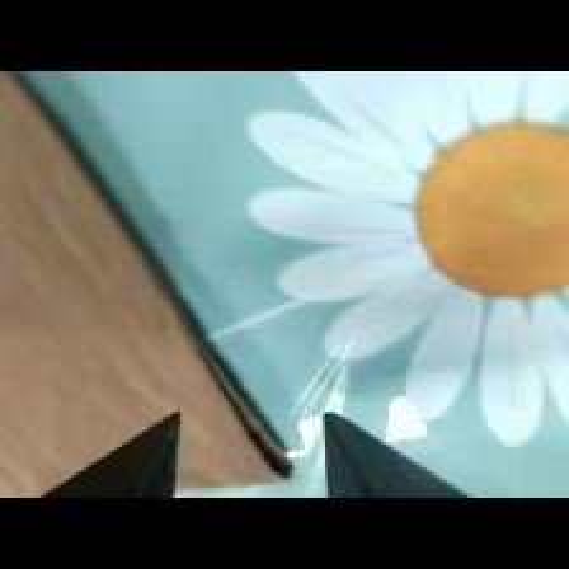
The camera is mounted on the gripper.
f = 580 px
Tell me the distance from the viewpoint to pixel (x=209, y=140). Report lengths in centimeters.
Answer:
15.9 cm
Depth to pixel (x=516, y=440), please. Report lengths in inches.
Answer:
6.5 in
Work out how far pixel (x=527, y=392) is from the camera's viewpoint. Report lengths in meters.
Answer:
0.155 m
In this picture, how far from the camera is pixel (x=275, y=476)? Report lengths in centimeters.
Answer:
22.8 cm
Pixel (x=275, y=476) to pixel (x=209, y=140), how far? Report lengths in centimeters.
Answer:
13.2 cm
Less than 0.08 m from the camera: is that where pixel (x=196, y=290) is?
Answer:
No
